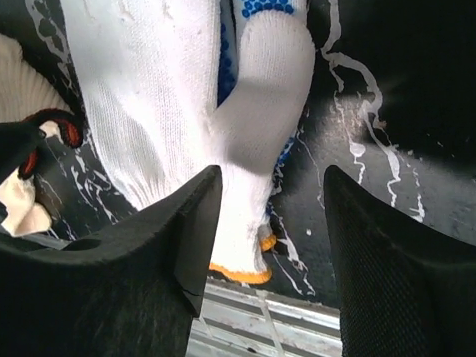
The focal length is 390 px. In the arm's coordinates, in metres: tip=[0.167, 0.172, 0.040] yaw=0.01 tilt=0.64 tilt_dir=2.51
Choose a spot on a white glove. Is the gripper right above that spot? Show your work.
White glove: pixel (2, 89)
Spot straight below the gripper: (309, 139)
Gap right in the picture ~ -0.193 m
Gap up in the picture ~ -0.009 m, after correcting for the viewing angle (in raw pixels, the point is above the landing spot)
Picture right, in the arm's axes = (cos(yaw), sin(yaw)) = (cos(0.01), sin(0.01)) = (1.000, 0.010)
Picture up, in the arm's axes = (-sin(yaw), cos(yaw)) = (-0.010, 1.000)
Move = gap right * picture right + gap up * picture up = -0.193 * (1.000, 0.010) + (-0.009) * (-0.010, 1.000) = (-0.193, -0.011) m
Goal = tip + move = (0.167, 0.172) + (-0.193, -0.011) = (-0.026, 0.161) m
Distance to move = sqrt((-0.193)**2 + (-0.011)**2) = 0.193 m
Lined up (within 0.02 m)? 0.193 >= 0.02, so no
